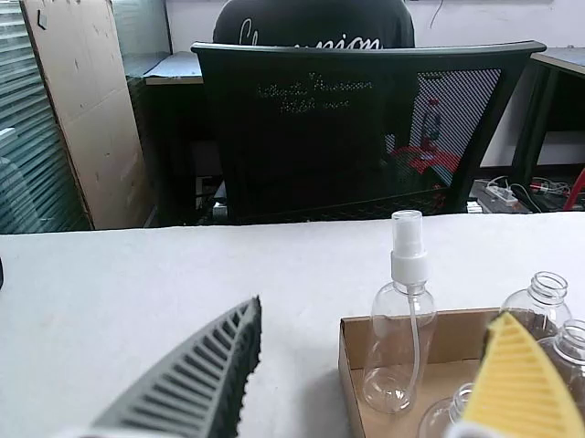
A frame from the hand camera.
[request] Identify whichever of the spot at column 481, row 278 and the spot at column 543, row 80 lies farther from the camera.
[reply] spot at column 543, row 80
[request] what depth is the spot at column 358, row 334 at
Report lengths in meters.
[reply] 0.371
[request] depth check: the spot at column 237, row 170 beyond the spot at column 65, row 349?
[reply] yes
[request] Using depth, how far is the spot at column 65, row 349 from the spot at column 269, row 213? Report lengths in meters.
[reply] 0.450
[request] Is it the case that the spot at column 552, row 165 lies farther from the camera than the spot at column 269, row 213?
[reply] yes
